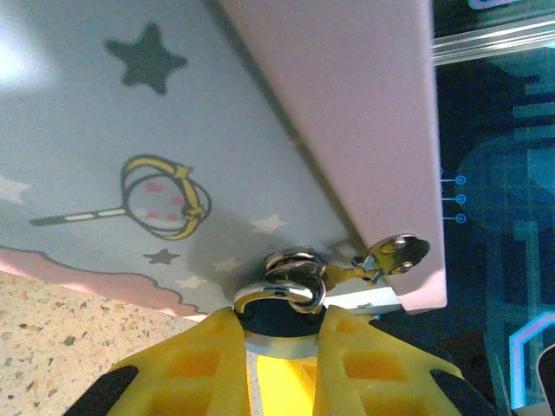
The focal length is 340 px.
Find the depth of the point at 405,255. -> ~7.0 centimeters.
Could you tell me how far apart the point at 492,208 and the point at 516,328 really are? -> ~20.1 centimeters.
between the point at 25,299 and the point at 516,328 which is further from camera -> The point at 516,328.
